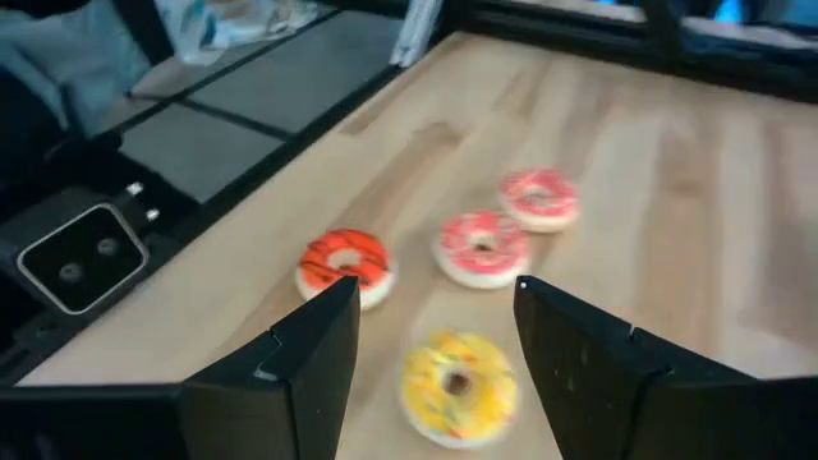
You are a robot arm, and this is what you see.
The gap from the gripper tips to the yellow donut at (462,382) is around 0.08 m.
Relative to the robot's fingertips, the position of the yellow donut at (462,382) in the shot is lower.
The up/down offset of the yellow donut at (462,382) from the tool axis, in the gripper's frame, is 0.07 m down.
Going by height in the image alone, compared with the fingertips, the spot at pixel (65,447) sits lower.
